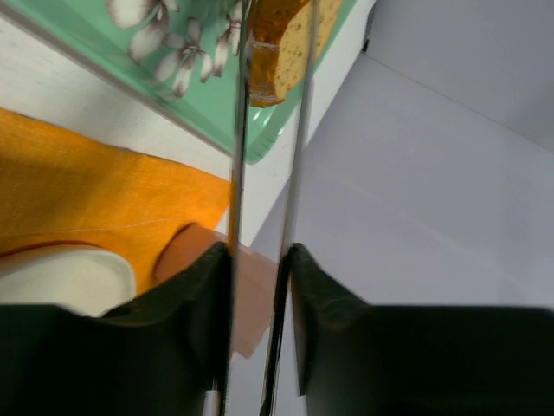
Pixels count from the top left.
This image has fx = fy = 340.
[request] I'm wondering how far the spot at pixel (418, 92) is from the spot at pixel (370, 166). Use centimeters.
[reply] 18.0
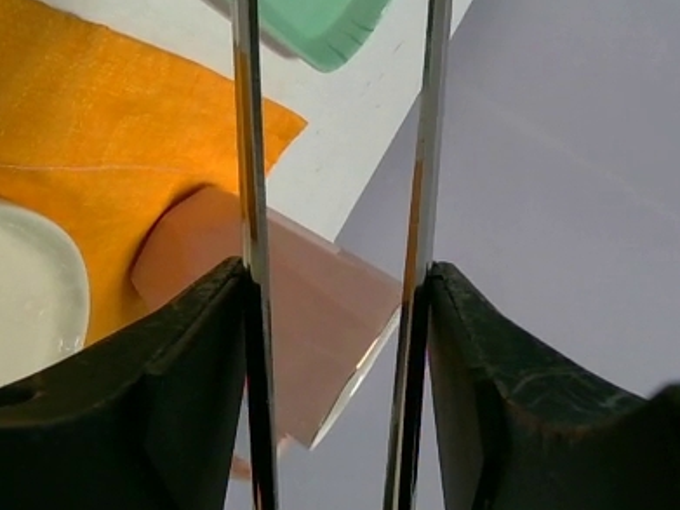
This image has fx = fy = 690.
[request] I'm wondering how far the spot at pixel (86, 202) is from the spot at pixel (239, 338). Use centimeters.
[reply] 12.0
